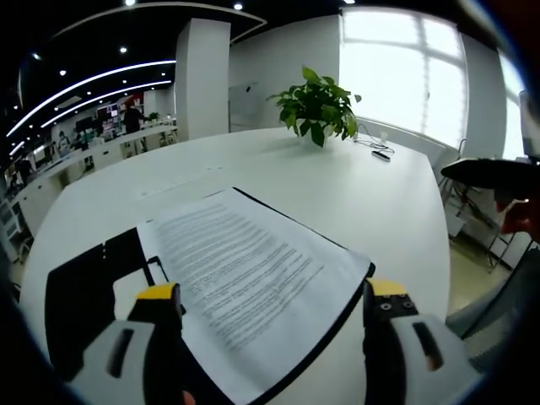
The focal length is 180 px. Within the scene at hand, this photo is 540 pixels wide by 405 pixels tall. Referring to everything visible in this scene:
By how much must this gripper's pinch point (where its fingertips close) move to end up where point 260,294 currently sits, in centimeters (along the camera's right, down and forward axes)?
(-1.5, 3.4, 4.7)

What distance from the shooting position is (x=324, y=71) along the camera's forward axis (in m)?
1.932

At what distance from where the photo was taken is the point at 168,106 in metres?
5.137

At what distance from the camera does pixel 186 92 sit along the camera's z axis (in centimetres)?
200.7

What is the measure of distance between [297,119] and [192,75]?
7.668 feet

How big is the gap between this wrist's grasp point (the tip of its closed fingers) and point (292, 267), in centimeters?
8.0

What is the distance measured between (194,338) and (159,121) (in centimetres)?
547.1

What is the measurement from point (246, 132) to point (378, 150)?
826 mm

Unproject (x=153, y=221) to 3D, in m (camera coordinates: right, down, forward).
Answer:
(-0.200, 0.032, 0.252)

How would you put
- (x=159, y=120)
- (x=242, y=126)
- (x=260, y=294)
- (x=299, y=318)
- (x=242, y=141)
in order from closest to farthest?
(x=299, y=318) < (x=260, y=294) < (x=242, y=141) < (x=242, y=126) < (x=159, y=120)

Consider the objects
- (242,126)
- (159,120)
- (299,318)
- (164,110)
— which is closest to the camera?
(299,318)

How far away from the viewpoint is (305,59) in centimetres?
203.1

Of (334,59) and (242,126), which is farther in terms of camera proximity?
(242,126)

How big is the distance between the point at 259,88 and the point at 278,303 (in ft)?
11.357

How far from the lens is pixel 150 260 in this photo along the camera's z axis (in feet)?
0.607

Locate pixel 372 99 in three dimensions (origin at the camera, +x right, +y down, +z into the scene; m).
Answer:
(1.265, -1.289, 1.695)

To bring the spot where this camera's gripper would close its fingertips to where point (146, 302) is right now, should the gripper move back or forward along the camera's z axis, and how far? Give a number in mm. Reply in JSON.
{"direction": "back", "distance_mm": 49}

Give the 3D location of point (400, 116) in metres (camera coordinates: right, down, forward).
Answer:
(1.538, -1.025, 1.526)

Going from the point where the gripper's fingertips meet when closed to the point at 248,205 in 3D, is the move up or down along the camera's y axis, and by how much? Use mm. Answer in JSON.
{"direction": "up", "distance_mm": 53}

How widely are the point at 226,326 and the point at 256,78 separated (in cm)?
363.4

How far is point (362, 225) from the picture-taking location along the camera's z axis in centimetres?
28.0

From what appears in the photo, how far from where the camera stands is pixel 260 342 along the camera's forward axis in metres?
0.117

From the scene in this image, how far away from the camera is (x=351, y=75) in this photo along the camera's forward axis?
1.727 metres

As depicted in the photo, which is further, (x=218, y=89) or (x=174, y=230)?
(x=218, y=89)

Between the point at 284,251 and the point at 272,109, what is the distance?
3024 millimetres

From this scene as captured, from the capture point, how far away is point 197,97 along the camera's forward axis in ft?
7.085

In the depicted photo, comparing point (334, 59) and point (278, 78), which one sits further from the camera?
point (278, 78)
